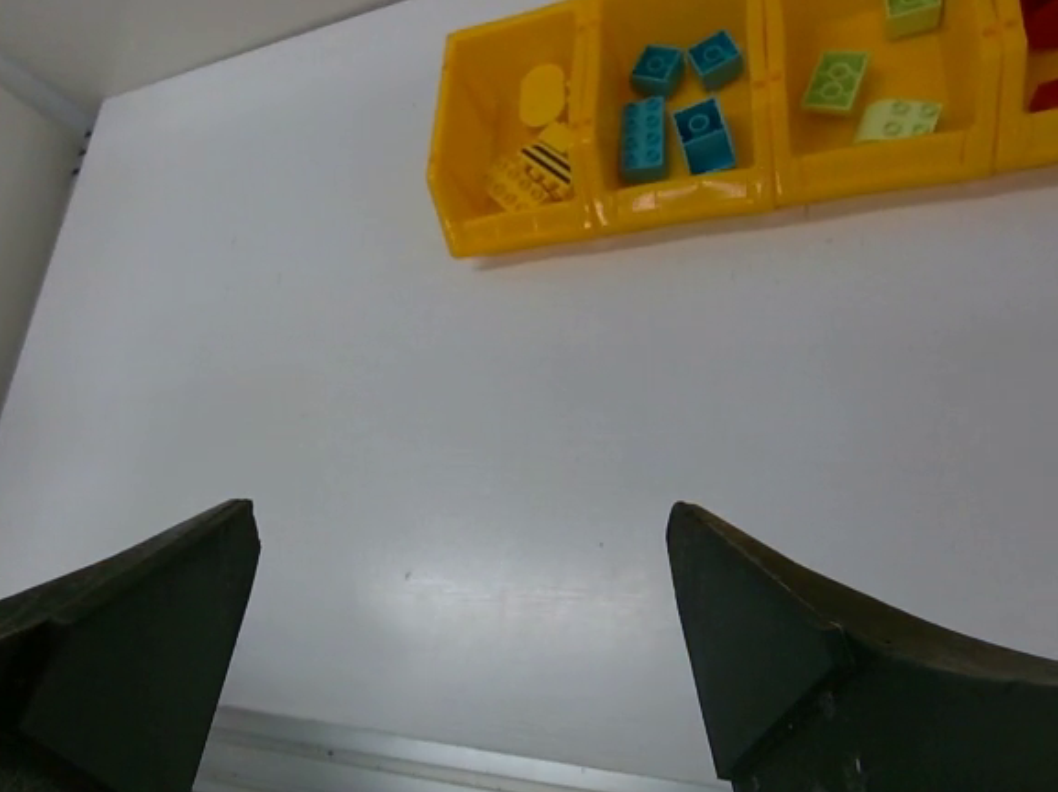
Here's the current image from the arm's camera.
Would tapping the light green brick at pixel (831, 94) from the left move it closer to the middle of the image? no
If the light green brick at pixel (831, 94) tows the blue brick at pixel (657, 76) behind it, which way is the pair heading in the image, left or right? right
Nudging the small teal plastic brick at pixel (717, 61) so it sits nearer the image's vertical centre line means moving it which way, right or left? left
